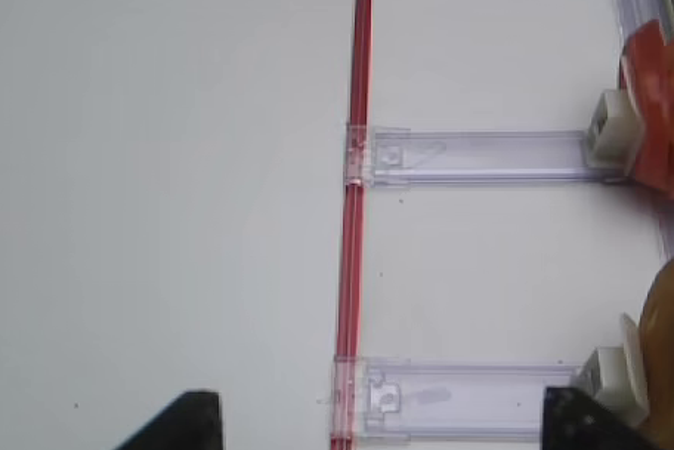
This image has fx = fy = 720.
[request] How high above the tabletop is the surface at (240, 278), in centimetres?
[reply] 0.0
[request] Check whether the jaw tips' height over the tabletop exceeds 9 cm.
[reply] Yes
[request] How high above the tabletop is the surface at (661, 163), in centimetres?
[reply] 3.6
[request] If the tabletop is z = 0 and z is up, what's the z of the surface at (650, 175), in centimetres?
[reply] 2.7
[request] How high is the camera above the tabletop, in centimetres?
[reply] 33.2
